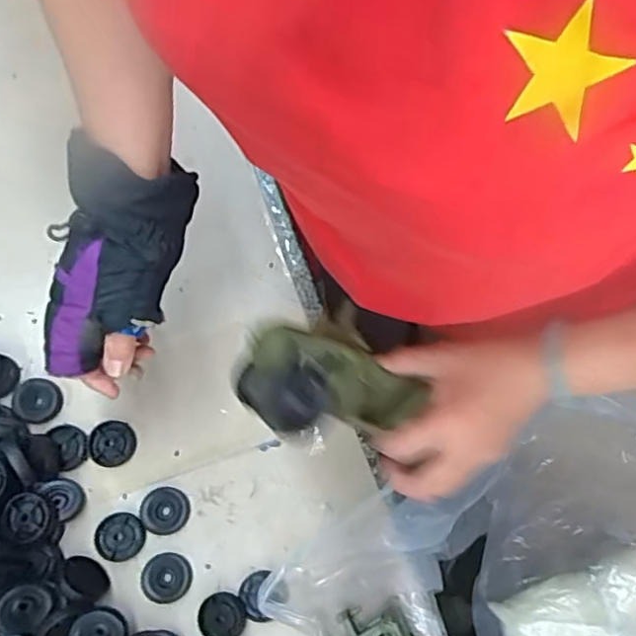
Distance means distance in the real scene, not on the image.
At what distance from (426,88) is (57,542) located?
21.19 inches

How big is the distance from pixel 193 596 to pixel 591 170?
499mm

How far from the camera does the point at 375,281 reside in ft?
1.399

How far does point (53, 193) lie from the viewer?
28.29 inches

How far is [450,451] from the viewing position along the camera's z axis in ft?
1.264

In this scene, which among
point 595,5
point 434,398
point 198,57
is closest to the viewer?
point 595,5

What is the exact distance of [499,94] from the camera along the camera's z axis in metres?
0.198

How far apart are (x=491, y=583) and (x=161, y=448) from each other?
475 millimetres

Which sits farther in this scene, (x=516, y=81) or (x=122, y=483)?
(x=122, y=483)

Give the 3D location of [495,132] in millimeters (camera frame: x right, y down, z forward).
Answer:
(62, -63, 206)

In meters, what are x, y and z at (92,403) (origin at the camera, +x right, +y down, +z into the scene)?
(-0.216, 0.088, 0.601)

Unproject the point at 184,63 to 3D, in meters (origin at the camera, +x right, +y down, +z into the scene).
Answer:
(-0.054, -0.105, 0.279)

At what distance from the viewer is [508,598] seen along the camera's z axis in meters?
0.700

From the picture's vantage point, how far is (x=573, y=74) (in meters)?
0.186

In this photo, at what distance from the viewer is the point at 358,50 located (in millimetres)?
201

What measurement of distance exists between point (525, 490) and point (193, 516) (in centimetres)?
48.4

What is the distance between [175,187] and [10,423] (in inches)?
11.58

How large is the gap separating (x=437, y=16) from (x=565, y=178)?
0.068 m

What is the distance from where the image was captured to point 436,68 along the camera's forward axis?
0.650 feet

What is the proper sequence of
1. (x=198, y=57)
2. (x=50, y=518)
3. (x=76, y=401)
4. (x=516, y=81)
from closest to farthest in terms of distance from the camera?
(x=516, y=81), (x=198, y=57), (x=50, y=518), (x=76, y=401)

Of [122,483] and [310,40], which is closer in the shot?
[310,40]

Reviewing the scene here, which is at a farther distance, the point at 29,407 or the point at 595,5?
the point at 29,407

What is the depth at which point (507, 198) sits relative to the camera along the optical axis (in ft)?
0.719
